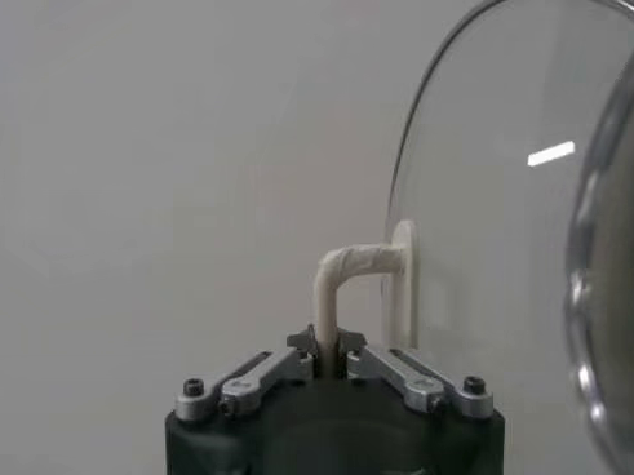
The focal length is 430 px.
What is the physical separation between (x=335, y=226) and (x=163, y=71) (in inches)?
13.40

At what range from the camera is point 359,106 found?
621mm

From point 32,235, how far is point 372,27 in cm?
58.4

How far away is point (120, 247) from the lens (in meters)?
0.563

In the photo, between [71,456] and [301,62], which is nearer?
[71,456]

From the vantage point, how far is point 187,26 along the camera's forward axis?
634 millimetres

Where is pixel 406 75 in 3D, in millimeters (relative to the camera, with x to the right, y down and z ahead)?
(129, -237, 632)

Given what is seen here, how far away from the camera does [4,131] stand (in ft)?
2.016

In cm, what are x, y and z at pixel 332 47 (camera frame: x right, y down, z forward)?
(2.2, -28.5, 64.3)

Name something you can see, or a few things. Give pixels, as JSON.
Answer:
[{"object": "handle", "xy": [340, 279]}, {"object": "cover", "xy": [490, 207]}]

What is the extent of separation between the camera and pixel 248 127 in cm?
59.9

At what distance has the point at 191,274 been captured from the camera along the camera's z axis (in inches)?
21.78

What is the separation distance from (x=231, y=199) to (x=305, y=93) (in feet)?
0.620

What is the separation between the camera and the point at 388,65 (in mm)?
637

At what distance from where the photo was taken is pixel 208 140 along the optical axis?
23.35 inches

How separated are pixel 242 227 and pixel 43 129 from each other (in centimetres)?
34.2
